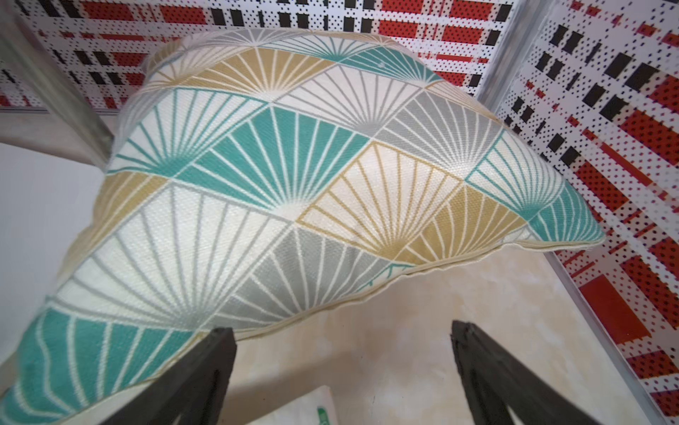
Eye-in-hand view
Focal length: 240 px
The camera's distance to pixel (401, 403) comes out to 202 mm.
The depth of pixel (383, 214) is 156 mm.
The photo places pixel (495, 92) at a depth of 457 mm.
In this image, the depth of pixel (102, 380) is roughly 119 mm.
